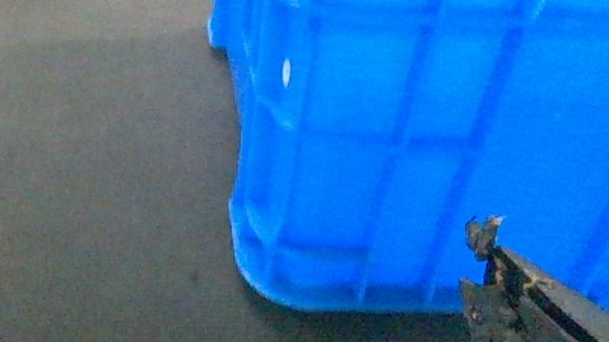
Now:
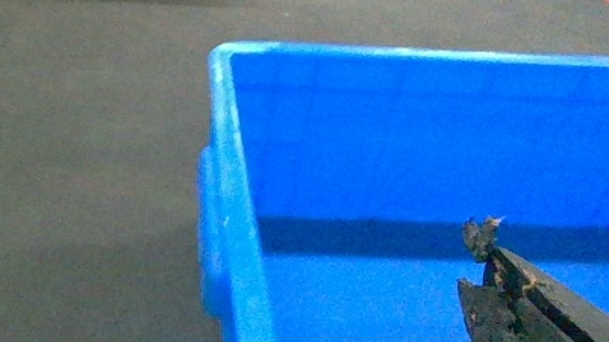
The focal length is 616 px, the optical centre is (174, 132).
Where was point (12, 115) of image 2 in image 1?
out of view
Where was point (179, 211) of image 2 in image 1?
[187, 21]
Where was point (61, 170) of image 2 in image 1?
out of view
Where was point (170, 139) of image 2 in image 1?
out of view
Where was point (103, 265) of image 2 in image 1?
[111, 52]
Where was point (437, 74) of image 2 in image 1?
out of view
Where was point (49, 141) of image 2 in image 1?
out of view
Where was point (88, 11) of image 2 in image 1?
out of view
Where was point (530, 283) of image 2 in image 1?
on the gripper
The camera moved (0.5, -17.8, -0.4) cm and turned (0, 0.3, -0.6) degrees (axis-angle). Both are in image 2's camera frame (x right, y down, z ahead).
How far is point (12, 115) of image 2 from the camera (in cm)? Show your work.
Same point in image 1: out of view, so can't triangulate
Depth by eye: about 72.5 cm
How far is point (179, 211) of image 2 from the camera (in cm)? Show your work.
Same point in image 1: (187, 21)
Lens distortion: small
Without the rotation = (187, 21) rotated by (0, -0.3, 0.6) degrees = (185, 21)
Disparity in y = 21 - 211 = -190 px
Pixels from centre = 21 - 132 = -111 px
Depth = (focal length * move down - pixels from centre * move ahead) / disparity = (616 * (-17.8) - (-111) * (-0.4)) / (-190) = (-10964.8 - 44.4) / (-190) = -11009.2 / (-190) = 57.9 cm
